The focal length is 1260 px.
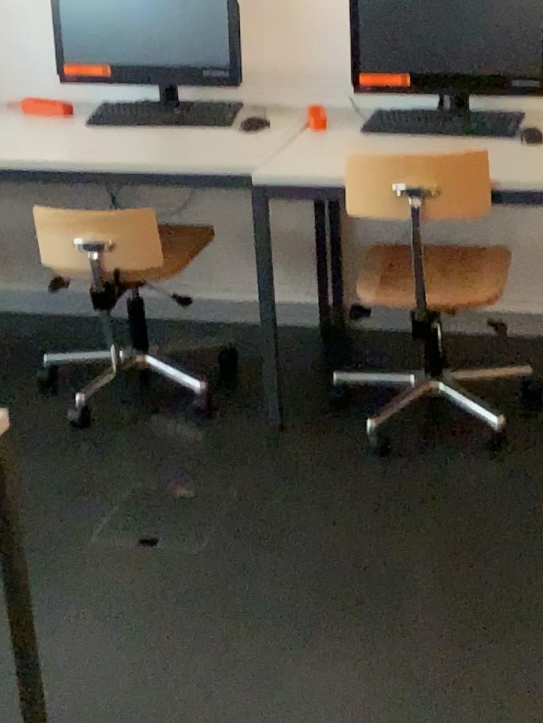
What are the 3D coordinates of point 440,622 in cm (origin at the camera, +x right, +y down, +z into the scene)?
(35, 54, 262)

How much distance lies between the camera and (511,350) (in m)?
3.78

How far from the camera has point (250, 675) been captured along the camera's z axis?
251 centimetres

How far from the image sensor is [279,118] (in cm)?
386

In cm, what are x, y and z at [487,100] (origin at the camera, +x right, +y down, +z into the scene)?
(62, -75, 357)

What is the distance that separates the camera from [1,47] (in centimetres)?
414

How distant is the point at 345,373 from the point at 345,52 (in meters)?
0.97

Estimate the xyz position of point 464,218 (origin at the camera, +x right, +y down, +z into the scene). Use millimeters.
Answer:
(493, -365, 3201)

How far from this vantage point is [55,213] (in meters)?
3.81

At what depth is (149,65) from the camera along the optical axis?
389cm

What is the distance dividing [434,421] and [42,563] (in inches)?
43.9

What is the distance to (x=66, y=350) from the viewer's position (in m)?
4.18

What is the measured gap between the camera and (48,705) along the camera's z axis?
8.09 feet

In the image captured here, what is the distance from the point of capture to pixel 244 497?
319 centimetres
